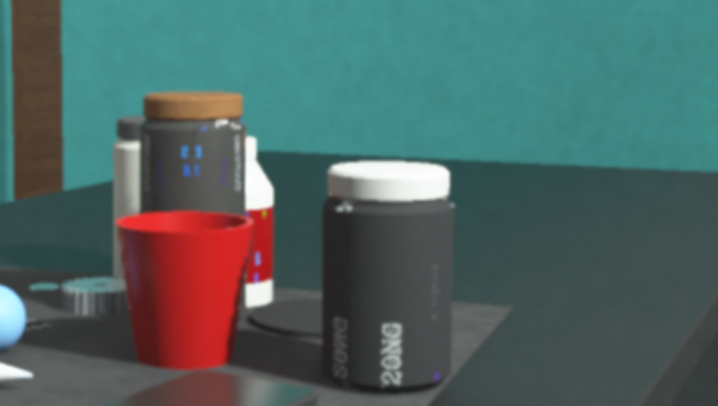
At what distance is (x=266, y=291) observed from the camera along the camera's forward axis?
36.90 inches

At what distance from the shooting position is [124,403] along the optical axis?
660mm

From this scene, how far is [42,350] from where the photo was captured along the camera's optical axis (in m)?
0.793

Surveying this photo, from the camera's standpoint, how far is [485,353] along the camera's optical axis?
0.818 meters

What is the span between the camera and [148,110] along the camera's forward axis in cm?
84.2

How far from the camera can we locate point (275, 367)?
76.9 cm

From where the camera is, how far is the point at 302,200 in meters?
1.483

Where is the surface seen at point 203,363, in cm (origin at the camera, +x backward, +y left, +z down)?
(-76.0, 8.7, 9.0)

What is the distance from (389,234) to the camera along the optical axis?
2.307 ft

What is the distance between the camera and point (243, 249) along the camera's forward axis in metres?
0.763

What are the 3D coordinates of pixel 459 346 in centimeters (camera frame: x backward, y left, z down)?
(-83.0, -5.9, 8.5)
